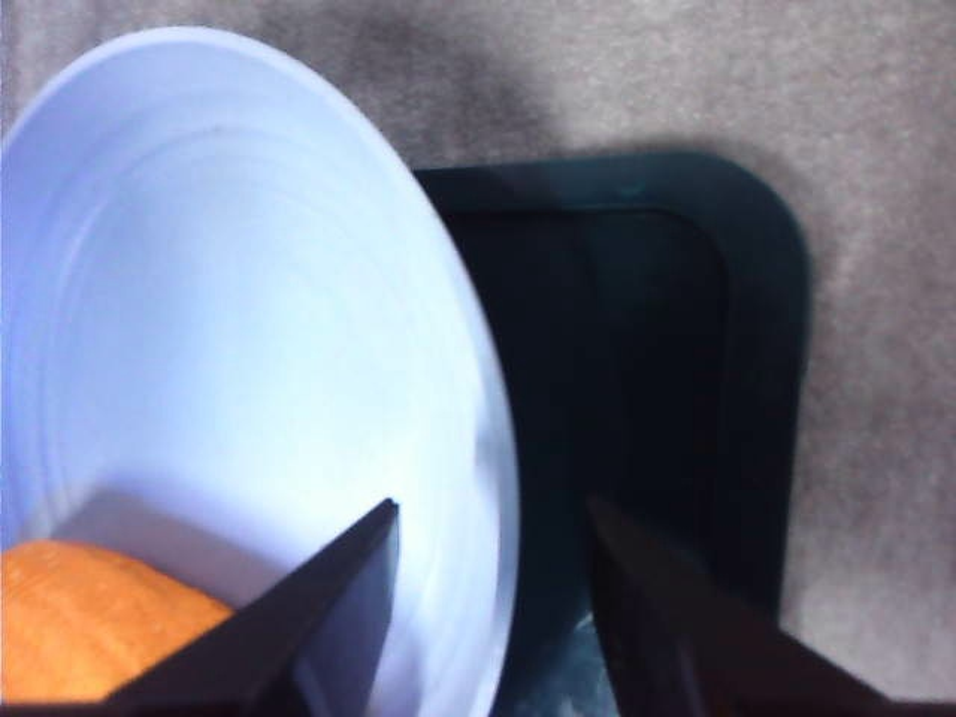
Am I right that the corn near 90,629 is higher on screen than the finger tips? No.
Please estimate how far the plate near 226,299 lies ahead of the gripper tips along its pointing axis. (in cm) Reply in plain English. Looking down the gripper's axis, the fingertips are behind the plate near 226,299 by 7.2 centimeters.
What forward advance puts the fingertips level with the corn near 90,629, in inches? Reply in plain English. In the gripper's forward direction, the gap from the tips to the corn near 90,629 measures 1.0 inches.
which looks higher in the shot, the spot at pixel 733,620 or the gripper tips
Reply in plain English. The gripper tips are higher in the shot.
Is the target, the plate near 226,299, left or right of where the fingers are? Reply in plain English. Compared with the jaws, the plate near 226,299 is off to the left.
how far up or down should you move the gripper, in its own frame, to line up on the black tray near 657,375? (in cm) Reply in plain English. In the gripper frame, the vertical correction needed to align with the black tray near 657,375 is 2.3 centimeters up.
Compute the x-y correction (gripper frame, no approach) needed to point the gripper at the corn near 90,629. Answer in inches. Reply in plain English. The sideways and vertical offset from the gripper's axis to the corn near 90,629 is 3.9 inches left and 2.0 inches down.
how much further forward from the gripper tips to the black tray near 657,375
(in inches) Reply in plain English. The forward distance from the fingertips along the gripper's pointing direction to the black tray near 657,375 is 0.5 inches.
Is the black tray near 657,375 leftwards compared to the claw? no
